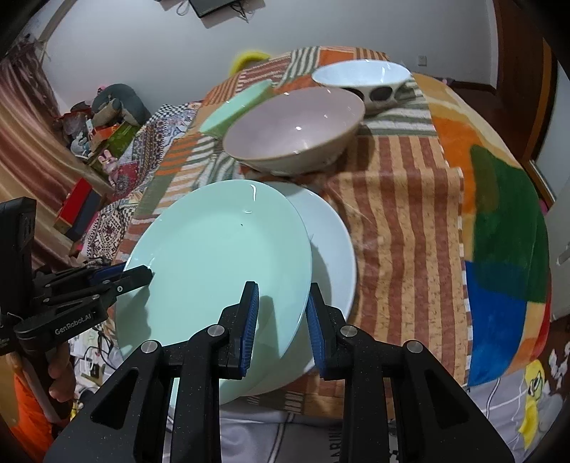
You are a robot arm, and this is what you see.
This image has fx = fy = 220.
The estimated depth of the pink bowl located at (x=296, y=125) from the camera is 25.1 cm.
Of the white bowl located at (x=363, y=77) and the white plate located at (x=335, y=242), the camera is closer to the white plate.
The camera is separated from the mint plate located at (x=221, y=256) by 16.3 cm.
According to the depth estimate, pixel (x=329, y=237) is 16.2 cm from the camera.
